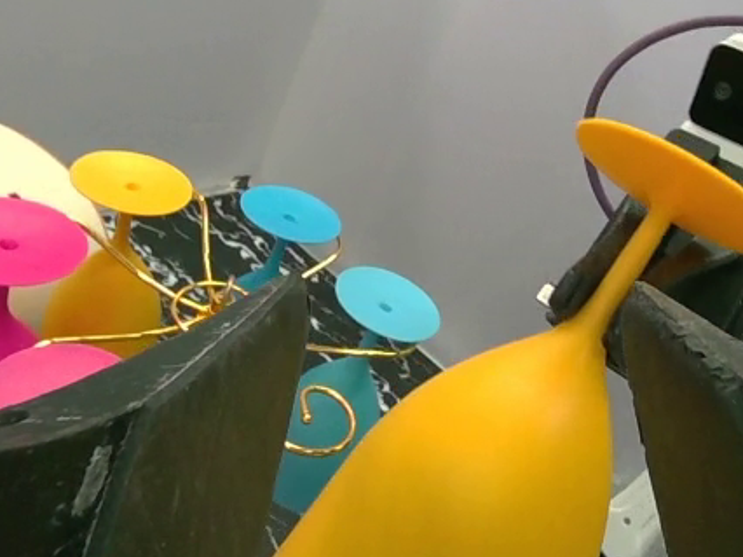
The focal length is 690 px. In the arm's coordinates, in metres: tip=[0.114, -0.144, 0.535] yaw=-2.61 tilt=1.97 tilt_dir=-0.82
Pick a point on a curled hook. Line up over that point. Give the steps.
Curled hook: pixel (325, 390)
Spot straight below the gripper: (307, 542)
Gap right in the picture ≈ 0.009 m
Gap up in the picture ≈ 0.175 m
Picture right, in the arm's axes = (cos(yaw), sin(yaw)) = (cos(-2.61), sin(-2.61)) = (-0.862, -0.507)
Picture up, in the arm's axes = (-sin(yaw), cos(yaw)) = (0.507, -0.862)
Move = gap right · picture right + gap up · picture up = 0.009 · (-0.862, -0.507) + 0.175 · (0.507, -0.862) = (0.081, -0.155) m
Goal = tip + move = (0.114, -0.144) + (0.081, -0.155) = (0.195, -0.299) m
Length of the move = √(0.081² + (-0.155)²) = 0.175 m
Lined up to begin with (within 0.02 m)? 0.175 ≥ 0.02, so no
